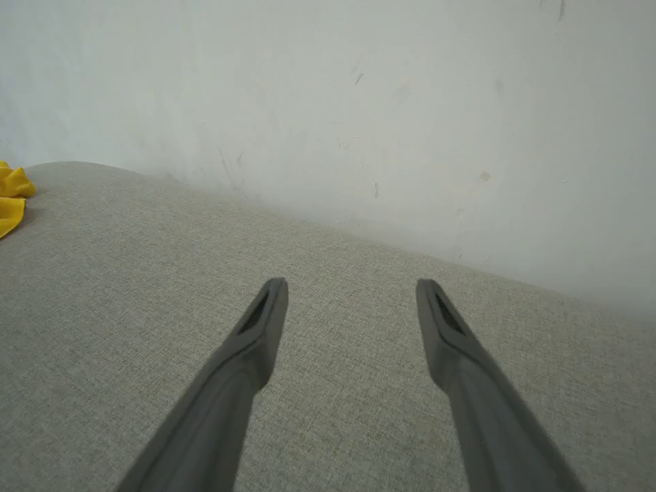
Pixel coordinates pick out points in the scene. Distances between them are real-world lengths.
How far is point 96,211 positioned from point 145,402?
26.9cm

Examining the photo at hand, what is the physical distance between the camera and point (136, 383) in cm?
19.4

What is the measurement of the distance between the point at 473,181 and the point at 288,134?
24.6 cm

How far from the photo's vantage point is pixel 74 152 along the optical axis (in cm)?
80.2

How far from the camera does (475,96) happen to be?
1.017ft

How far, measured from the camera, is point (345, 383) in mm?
192

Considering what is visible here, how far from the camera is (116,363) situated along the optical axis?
20.6 centimetres

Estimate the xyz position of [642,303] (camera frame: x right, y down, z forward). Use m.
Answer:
(0.334, 0.062, 0.329)

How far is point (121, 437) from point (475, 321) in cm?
22.0

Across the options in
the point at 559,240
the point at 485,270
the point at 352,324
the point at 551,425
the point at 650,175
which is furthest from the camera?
the point at 485,270

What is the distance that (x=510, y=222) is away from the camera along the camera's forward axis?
0.359 meters

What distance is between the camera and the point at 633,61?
235 millimetres

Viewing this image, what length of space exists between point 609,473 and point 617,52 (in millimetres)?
290

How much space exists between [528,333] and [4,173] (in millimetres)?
549

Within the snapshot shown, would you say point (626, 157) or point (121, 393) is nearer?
point (121, 393)

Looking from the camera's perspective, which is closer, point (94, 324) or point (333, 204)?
point (94, 324)

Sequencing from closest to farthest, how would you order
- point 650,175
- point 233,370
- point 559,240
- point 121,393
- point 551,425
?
point 233,370, point 551,425, point 121,393, point 650,175, point 559,240

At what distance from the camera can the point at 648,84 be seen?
0.778 ft

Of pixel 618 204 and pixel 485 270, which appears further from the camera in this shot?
pixel 485 270

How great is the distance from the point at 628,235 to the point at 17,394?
1.589ft

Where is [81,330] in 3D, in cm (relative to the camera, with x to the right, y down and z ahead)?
(-16.0, 5.5, 22.7)

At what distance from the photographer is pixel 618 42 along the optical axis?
23.4 cm

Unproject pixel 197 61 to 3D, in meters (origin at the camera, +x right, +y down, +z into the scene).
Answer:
(-0.178, -0.252, 0.466)
